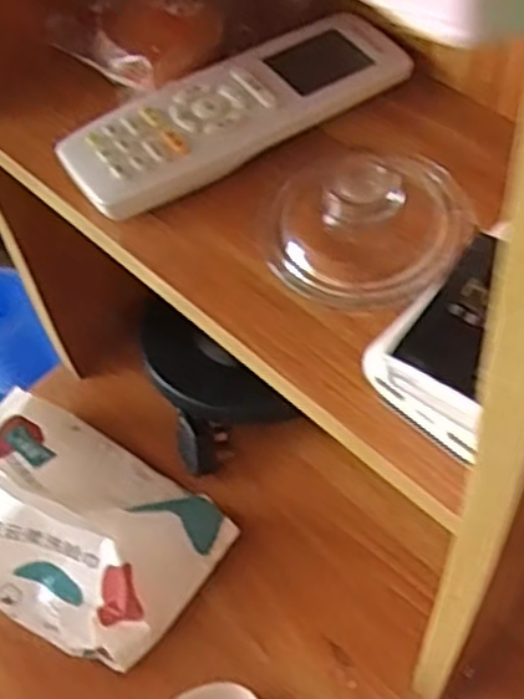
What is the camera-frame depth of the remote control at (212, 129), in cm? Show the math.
Edges: (77, 188), (396, 44)
True span parallel to the image plane ≈ 15.4 cm
Span in the image = √((396 − 77)² + (188 − 44)²) = 350 px
Focal length ≈ 850 px
Depth = focal length × true span / span in the image = 850 × 15.4 / 350 = 37.4 cm
